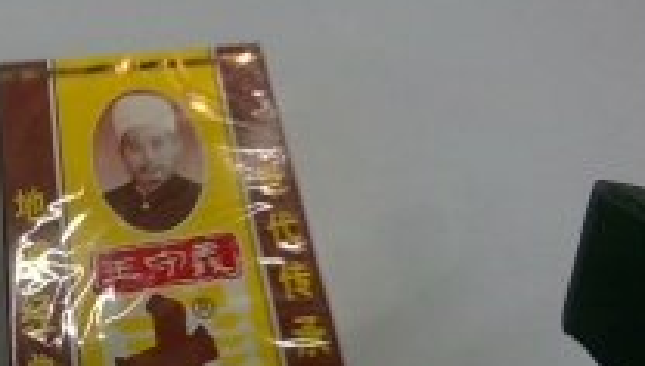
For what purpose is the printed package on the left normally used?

Holding and protecting a product

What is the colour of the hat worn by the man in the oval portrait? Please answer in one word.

White

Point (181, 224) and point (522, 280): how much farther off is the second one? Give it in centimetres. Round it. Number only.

4

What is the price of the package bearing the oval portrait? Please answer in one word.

Unknown

